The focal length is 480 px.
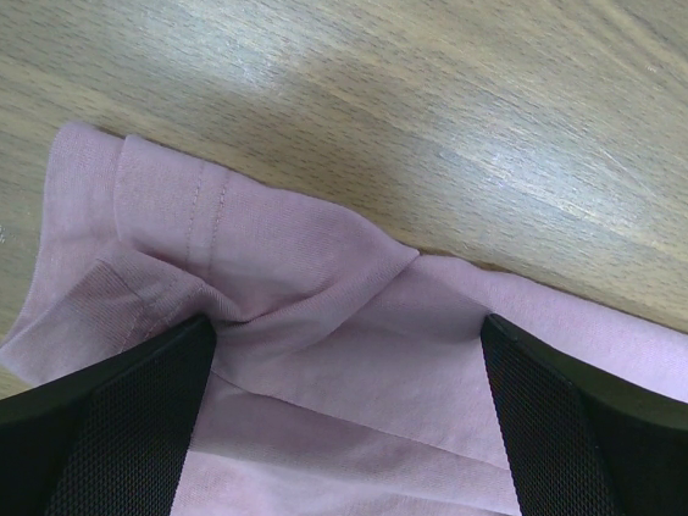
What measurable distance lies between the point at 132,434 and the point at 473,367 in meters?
0.11

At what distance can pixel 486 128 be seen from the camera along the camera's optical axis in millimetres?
143

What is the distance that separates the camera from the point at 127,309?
0.14 m

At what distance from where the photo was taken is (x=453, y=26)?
13.4cm

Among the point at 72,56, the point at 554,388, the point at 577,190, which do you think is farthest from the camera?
the point at 577,190

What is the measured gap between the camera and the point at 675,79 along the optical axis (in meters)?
0.14

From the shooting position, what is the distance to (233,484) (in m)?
0.16

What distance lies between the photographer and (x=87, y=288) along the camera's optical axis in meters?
0.14

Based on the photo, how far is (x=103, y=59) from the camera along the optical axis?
5.13 inches

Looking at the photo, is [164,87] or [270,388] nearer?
[164,87]

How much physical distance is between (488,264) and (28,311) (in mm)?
142

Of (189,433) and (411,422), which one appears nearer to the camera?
(189,433)

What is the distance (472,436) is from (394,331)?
0.05 metres

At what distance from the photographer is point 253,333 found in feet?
0.49

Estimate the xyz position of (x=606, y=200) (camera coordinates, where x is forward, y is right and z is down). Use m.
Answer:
(0.153, 0.087, -0.019)

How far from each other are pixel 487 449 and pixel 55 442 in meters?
0.14

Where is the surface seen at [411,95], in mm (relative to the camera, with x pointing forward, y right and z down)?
(139, 20, -47)

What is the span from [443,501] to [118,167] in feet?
0.51

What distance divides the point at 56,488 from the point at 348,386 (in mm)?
93

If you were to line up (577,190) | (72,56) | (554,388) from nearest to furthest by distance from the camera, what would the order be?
(554,388) < (72,56) < (577,190)

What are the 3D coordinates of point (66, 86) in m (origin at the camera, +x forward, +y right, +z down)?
(0.131, -0.075, -0.046)

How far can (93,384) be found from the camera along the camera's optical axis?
0.09 meters

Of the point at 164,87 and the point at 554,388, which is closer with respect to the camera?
the point at 554,388
